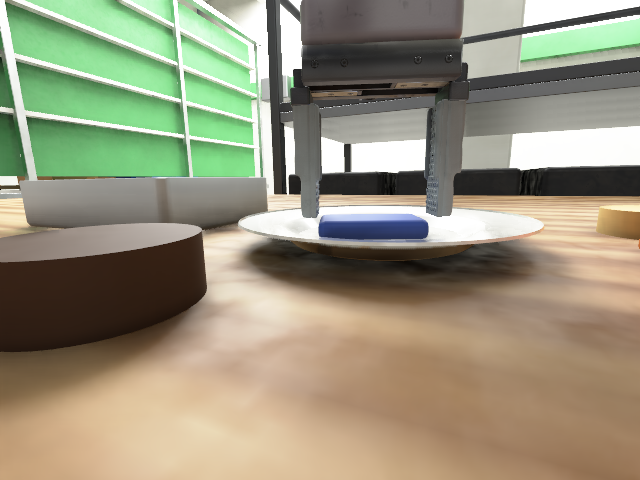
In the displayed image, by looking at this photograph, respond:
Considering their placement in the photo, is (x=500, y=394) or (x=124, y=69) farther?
(x=124, y=69)

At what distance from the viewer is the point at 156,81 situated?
3.022m

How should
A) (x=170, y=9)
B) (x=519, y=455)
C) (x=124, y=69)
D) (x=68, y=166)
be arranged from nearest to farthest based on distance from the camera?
(x=519, y=455), (x=68, y=166), (x=124, y=69), (x=170, y=9)

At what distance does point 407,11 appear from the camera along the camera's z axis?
0.178 m

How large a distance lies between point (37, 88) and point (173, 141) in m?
1.152

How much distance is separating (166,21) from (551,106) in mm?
3494

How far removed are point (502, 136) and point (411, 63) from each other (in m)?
2.116

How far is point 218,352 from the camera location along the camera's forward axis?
0.281 feet

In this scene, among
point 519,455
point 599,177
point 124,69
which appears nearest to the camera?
point 519,455

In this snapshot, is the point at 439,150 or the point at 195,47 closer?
the point at 439,150

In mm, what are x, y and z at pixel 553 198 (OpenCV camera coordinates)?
(483, -86, 645)

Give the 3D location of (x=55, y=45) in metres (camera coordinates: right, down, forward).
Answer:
(-1.920, -1.412, 2.265)

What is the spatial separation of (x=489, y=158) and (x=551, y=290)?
84.98 inches

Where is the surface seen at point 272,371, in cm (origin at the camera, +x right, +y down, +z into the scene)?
(-1.2, 3.2, 7.7)

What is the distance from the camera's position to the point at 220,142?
149.17 inches

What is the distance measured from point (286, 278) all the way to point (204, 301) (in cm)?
4.0

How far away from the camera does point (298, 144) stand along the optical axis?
0.206 metres

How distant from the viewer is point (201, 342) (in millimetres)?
91

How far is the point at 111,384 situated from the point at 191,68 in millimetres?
3968

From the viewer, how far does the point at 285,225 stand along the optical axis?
23.2 centimetres

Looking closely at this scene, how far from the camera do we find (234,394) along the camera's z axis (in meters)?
0.069

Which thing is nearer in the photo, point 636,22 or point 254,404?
point 254,404

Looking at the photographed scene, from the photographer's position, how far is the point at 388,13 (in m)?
0.179
